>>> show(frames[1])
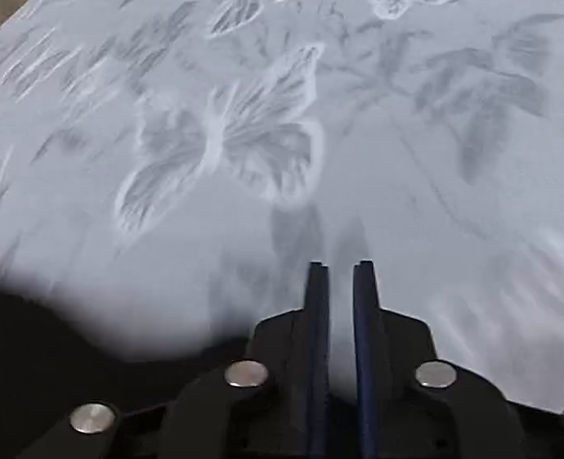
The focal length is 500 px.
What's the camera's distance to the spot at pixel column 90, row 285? 286 mm
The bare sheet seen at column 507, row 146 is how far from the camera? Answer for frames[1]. 233 mm
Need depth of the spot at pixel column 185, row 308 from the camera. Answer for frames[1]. 254 mm
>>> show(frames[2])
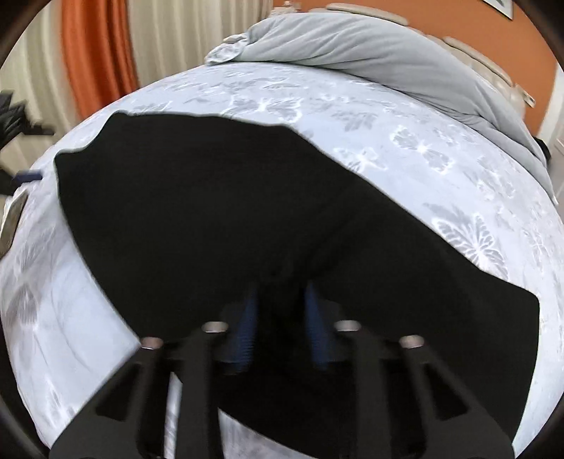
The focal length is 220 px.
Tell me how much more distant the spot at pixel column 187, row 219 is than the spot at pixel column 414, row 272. 27 mm
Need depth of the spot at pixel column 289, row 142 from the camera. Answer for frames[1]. 292 mm
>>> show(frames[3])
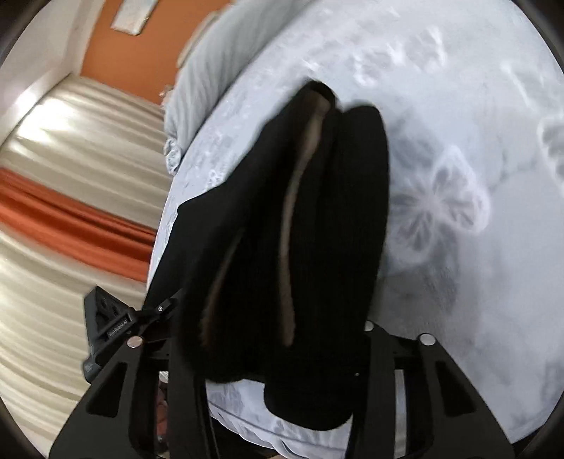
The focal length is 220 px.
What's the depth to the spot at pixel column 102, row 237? 1134 mm
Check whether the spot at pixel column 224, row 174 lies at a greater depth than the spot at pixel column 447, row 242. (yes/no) yes
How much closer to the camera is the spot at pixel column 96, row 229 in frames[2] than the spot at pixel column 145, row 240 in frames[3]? 1216 mm
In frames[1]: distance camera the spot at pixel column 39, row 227 335 mm
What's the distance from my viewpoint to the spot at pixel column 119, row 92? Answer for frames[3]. 1571 mm
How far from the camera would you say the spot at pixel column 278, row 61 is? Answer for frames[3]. 408 mm
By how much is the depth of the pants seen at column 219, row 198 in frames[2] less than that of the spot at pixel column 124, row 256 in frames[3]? 1039 mm
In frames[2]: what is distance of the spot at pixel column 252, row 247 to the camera 144 mm
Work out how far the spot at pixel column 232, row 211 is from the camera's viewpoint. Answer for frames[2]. 160 mm
